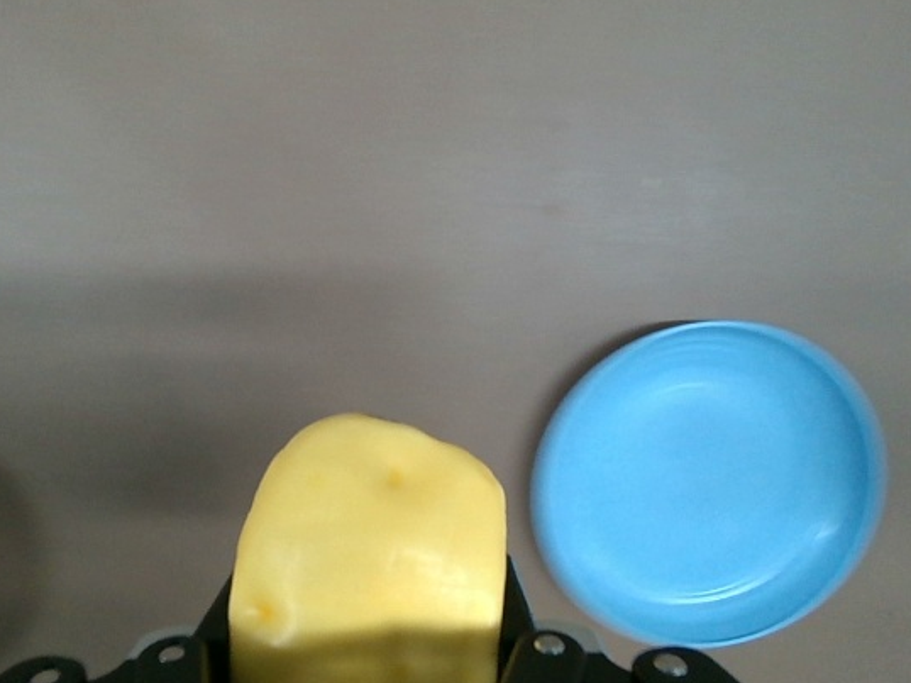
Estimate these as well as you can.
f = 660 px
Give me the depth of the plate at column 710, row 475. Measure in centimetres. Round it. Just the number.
39

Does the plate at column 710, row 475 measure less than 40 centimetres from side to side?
yes

